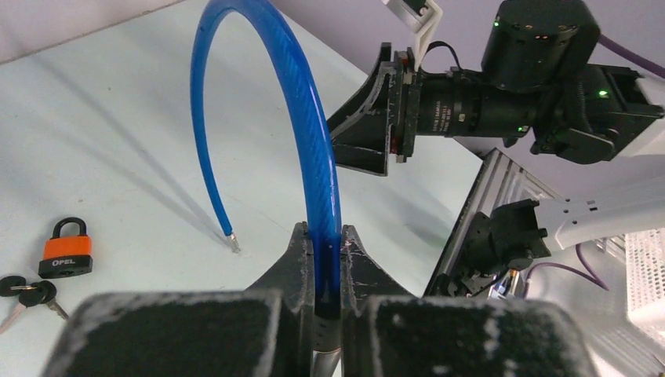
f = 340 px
Input: The spot at (85, 137) — depth?
Output: approximately 47.4 centimetres
Input: Does the spot at (313, 224) appear deeper in the image than the spot at (535, 84)? (Y/N)
Output: N
Input: what is distance of the spot at (602, 218) to the camera
Output: approximately 41.8 centimetres
Input: What's the range from the camera to the spot at (46, 353)?
Output: approximately 34.4 centimetres
Input: Distance of the spot at (289, 53) from the lens?
Output: approximately 11.1 centimetres
Input: What depth does the camera see the spot at (279, 184) at?
Output: approximately 54.2 centimetres
